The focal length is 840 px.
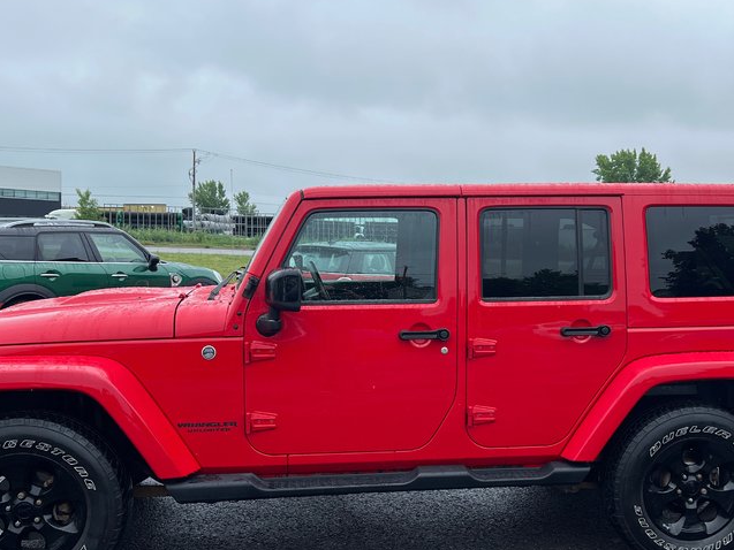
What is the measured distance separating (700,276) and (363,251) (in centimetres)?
171

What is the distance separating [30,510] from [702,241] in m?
3.49

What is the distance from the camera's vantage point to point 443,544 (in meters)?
4.47

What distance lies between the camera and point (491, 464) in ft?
13.6

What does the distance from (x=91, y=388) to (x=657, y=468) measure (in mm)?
2737

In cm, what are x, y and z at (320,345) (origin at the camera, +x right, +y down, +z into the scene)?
(-21, 34, 397)

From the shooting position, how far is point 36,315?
4.12m

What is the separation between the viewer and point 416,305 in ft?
13.2

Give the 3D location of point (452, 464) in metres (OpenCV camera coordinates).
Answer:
(0.42, 0.94, 4.11)

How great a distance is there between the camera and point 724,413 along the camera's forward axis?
407cm

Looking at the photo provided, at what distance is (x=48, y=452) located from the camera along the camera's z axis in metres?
3.84

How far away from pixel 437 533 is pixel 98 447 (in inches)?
74.1

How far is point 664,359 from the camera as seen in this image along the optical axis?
4084 mm

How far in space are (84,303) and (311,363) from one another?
50.7 inches

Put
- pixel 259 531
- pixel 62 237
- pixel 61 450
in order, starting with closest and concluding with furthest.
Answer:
pixel 61 450
pixel 259 531
pixel 62 237

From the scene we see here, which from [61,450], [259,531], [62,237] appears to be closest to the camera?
[61,450]

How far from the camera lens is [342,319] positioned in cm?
398

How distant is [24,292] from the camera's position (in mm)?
10552

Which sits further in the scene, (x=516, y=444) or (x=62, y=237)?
(x=62, y=237)

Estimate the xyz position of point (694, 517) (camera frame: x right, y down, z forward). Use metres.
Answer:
(1.67, 1.24, 4.11)

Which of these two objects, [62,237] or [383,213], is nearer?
[383,213]

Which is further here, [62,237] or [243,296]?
[62,237]

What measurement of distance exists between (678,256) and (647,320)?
0.38m
